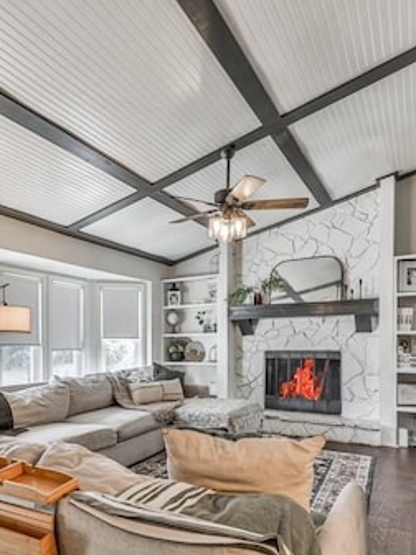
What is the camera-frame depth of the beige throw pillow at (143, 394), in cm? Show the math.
Edge pixels: (129, 392), (163, 392)
True span parallel to the image plane ≈ 40.2 cm
Span in the image = 163 - 129 = 34 px
Focal length ≈ 450 px
Depth = focal length * true span / span in the image = 450 * 40.2 / 34 = 532.1 cm
